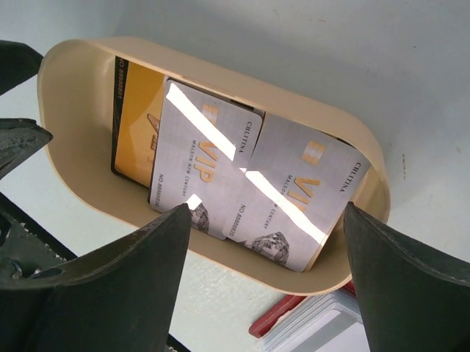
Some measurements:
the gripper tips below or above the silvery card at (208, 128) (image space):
below
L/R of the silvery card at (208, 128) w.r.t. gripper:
left
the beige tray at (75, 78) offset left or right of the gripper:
106 millimetres left
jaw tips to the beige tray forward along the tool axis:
71 millimetres
